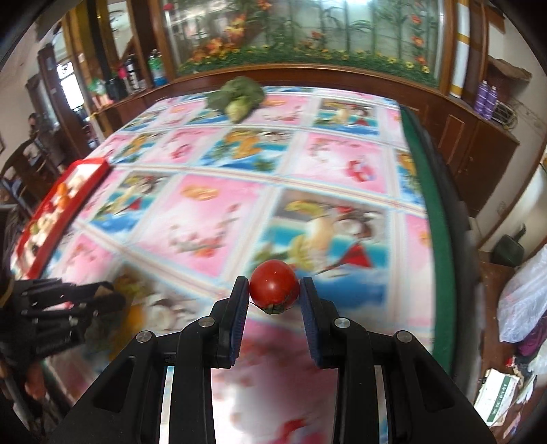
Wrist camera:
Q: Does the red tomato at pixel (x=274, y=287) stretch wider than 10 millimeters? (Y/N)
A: Y.
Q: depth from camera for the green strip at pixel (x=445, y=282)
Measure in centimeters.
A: 14.5 centimeters.
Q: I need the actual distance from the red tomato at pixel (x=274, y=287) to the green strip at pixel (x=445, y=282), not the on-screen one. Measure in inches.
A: 6.7 inches.
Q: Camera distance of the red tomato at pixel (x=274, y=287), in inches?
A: 4.5 inches.
